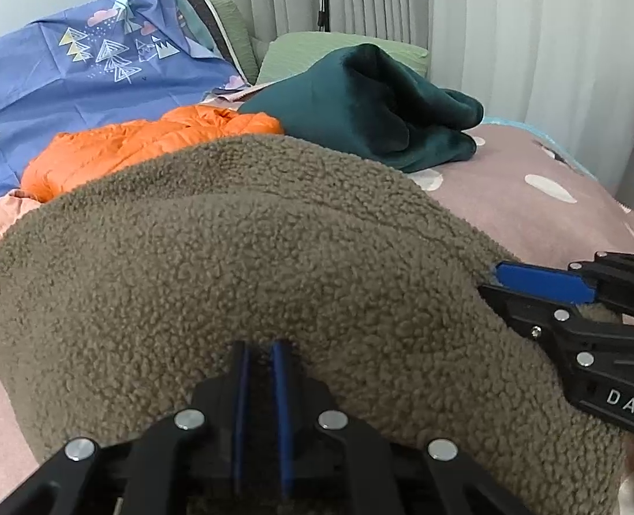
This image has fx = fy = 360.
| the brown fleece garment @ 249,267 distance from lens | 13 centimeters |
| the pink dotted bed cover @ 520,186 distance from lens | 38 centimeters |
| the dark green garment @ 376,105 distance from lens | 34 centimeters |
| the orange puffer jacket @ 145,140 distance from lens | 31 centimeters |
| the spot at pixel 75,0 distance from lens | 70 centimeters |
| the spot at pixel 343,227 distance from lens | 15 centimeters |
